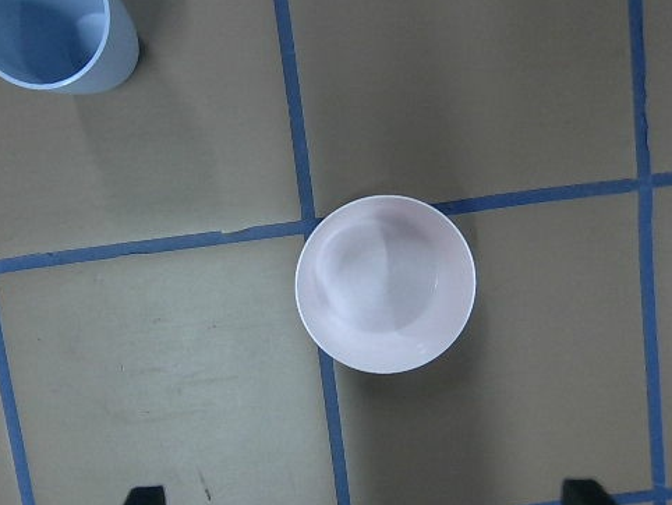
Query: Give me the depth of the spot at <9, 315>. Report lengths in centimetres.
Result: 46.5 cm
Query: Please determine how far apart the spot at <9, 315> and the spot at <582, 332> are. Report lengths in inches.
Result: 16.6 in
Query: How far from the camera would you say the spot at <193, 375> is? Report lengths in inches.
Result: 18.7 in
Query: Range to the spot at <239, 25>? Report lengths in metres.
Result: 0.447 m
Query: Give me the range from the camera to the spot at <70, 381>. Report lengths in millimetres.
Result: 473 mm
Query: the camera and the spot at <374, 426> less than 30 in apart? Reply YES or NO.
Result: YES
